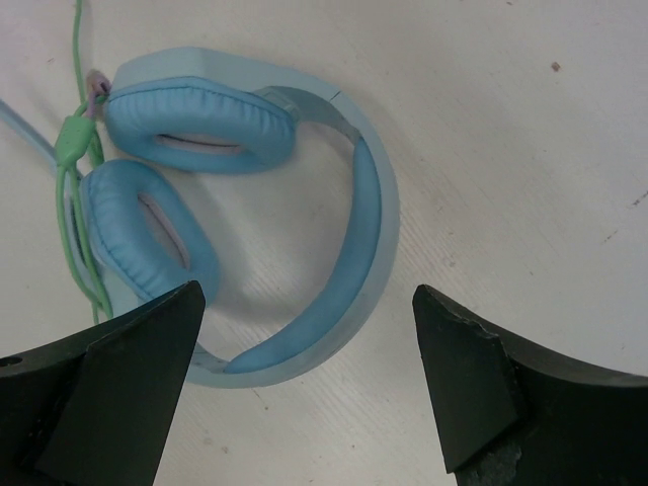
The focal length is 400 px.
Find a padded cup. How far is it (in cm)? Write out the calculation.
Location: (198, 106)
Edge pixels: (108, 103), (291, 149)
Span in pixels = √((291 − 108)² + (149 − 103)²) = 189 px
Actual span ≈ 10.4 cm
Depth = focal length × actual span / span in pixels = 400 × 10.4 / 189 = 22.0 cm
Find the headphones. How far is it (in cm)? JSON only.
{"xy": [136, 243], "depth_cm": 21.5}
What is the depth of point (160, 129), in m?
0.215
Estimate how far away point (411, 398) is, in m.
0.301
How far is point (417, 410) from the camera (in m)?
0.301
